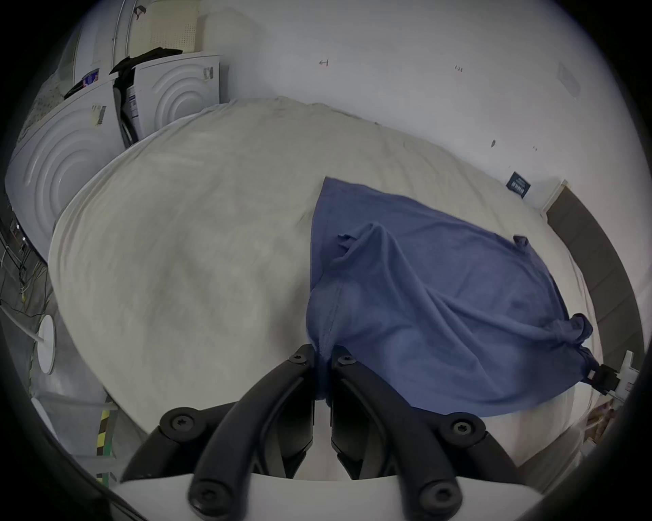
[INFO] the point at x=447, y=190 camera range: 371 millimetres.
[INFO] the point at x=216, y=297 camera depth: 155 millimetres.
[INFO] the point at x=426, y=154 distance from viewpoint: 544 millimetres.
